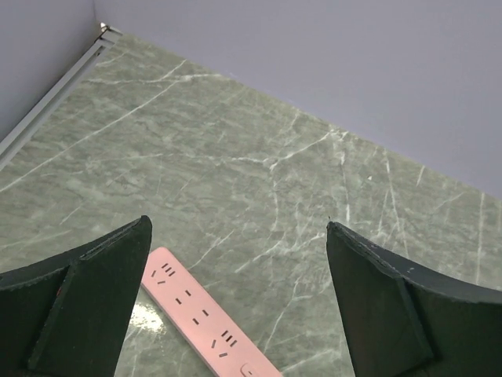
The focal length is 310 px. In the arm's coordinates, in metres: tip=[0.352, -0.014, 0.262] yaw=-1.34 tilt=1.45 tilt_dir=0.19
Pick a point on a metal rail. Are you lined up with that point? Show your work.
Metal rail: pixel (47, 103)
Where the gripper would land if it went straight down: (179, 308)
Offset right in the picture: about -0.217 m
Offset up in the picture: about 0.264 m
Picture right, in the arm's axes = (cos(yaw), sin(yaw)) = (cos(-1.34), sin(-1.34)) = (0.229, -0.973)
Picture up, in the arm's axes = (-sin(yaw), cos(yaw)) = (0.973, 0.229)
Move = offset right * picture right + offset up * picture up = -0.217 * (0.229, -0.973) + 0.264 * (0.973, 0.229) = (0.207, 0.272) m
Target = tip + move = (0.352, -0.014) + (0.207, 0.272) = (0.559, 0.258) m
Length of the move = sqrt(0.207^2 + 0.272^2) = 0.342 m
Lined up (within 0.02 m)? 0.342 >= 0.02, so no
